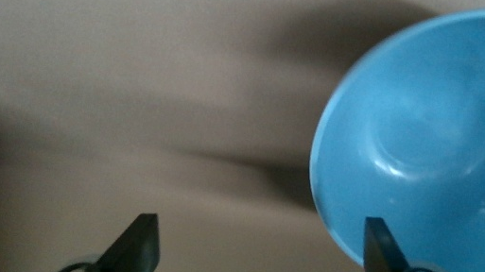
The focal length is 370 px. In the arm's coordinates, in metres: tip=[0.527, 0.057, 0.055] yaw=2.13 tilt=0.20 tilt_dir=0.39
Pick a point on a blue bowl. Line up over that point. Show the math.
Blue bowl: at (450, 132)
Going straight down, the gripper lands at: (270, 173)
Gap right in the picture ≈ 0.100 m
Gap up in the picture ≈ 0.031 m
Picture right, in the arm's axes = (cos(yaw), sin(yaw)) = (cos(2.13), sin(2.13)) = (-0.531, 0.848)
Picture up, in the arm's axes = (-sin(yaw), cos(yaw)) = (-0.848, -0.531)
Move = gap right × picture right + gap up × picture up = 0.100 × (-0.531, 0.848) + 0.031 × (-0.848, -0.531) = (-0.079, 0.068) m
Target = tip + move = (0.527, 0.057) + (-0.079, 0.068) = (0.448, 0.125) m
Length of the move = √((-0.079)² + 0.068²) = 0.104 m
Lined up before the move (within 0.02 m)? 0.104 ≥ 0.02, so no
